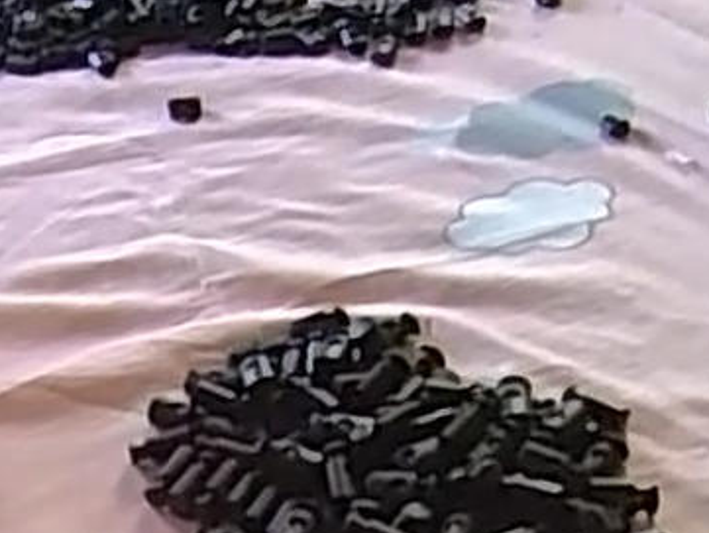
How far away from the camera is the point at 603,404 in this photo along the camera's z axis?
18.48 inches

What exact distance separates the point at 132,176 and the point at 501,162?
0.495 ft

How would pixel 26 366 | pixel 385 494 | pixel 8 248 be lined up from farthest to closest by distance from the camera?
pixel 8 248, pixel 26 366, pixel 385 494

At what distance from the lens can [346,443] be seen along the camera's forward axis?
44.7 cm

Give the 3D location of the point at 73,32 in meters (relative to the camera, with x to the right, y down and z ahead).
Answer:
(-0.132, -0.110, 0.669)

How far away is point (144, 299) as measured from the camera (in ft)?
1.736

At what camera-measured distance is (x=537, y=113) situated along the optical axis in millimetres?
608

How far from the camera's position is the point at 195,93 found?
2.072ft

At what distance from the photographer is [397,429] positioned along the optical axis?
0.448m

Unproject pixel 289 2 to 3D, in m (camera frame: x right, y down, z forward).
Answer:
(-0.031, -0.126, 0.688)

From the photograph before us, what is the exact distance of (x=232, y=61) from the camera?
2.140 feet

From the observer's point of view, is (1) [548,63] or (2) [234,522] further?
(1) [548,63]

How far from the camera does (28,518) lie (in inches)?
17.71

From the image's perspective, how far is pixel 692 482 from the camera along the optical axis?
0.452 meters

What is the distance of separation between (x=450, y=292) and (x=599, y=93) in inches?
5.39

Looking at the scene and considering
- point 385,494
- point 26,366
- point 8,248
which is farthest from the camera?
point 8,248

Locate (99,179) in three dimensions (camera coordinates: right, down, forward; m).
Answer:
(-0.105, -0.035, 0.591)

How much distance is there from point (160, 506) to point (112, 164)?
0.194m

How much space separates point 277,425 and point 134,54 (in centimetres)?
26.1

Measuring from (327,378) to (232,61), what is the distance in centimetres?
22.6

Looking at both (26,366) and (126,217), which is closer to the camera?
(26,366)

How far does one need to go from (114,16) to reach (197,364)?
24.2 centimetres
